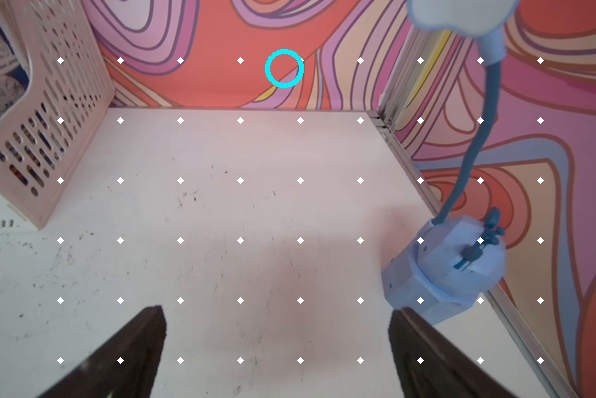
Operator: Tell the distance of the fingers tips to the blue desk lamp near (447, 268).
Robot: roughly 13.8 centimetres
